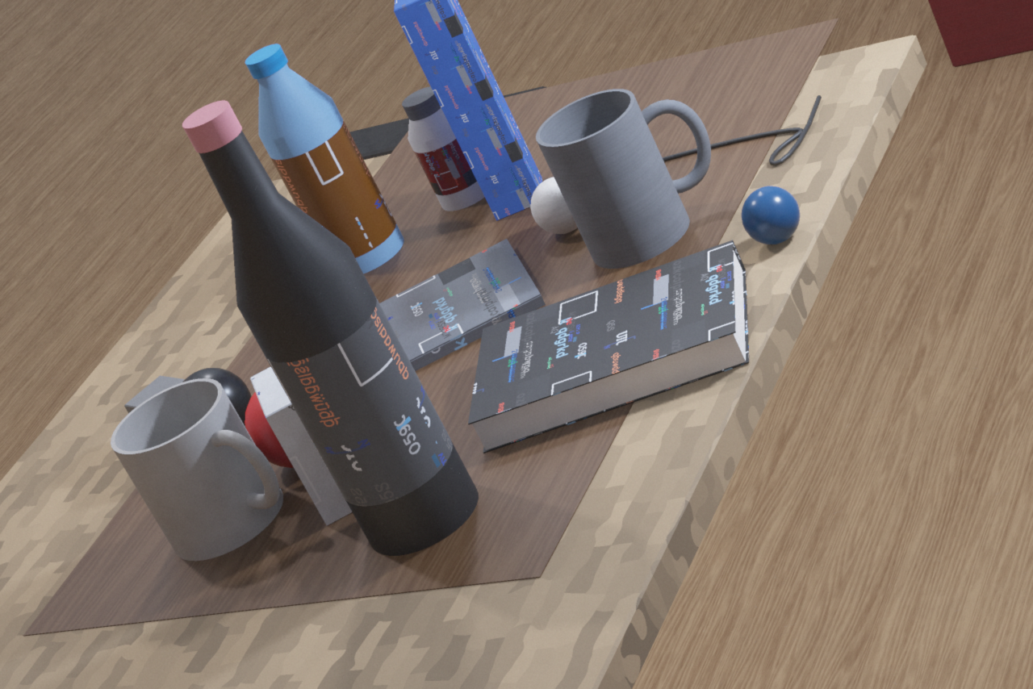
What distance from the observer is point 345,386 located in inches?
55.72

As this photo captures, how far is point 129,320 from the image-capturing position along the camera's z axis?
176.76 inches

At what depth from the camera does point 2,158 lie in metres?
5.721

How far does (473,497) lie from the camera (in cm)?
148.6

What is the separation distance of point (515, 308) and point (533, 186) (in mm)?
180

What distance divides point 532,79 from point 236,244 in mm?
3306

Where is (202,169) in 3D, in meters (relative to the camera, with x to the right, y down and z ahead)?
(-0.666, -0.371, 5.037)

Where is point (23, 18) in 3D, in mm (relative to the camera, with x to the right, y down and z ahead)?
(-1414, -935, 6792)

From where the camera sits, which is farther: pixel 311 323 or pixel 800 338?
pixel 800 338

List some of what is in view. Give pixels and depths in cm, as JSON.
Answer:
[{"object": "ball", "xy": [771, 215], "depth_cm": 159.1}]

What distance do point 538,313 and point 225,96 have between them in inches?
152.48

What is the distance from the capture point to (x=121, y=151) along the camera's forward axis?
17.646ft

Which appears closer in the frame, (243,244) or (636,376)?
(243,244)

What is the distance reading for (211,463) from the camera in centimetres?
154.9

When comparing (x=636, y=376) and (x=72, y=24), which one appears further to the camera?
(x=72, y=24)

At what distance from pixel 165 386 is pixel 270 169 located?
3145 millimetres

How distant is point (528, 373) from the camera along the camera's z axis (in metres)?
1.553

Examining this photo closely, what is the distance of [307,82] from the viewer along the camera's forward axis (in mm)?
1830
